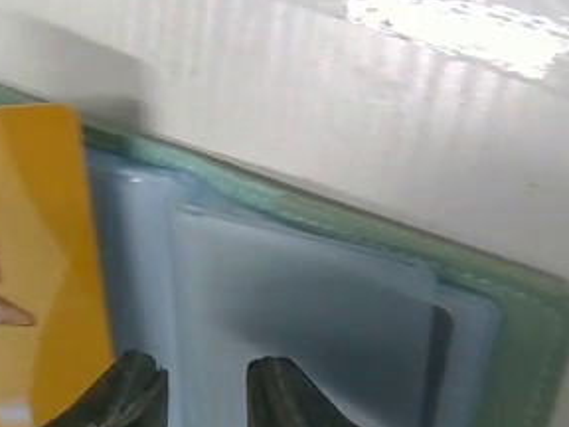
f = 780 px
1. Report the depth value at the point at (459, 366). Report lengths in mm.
140 mm
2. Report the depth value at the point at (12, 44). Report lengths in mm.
185 mm
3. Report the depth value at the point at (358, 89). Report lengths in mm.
137 mm
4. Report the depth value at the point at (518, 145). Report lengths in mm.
125 mm
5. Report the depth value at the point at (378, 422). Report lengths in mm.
155 mm
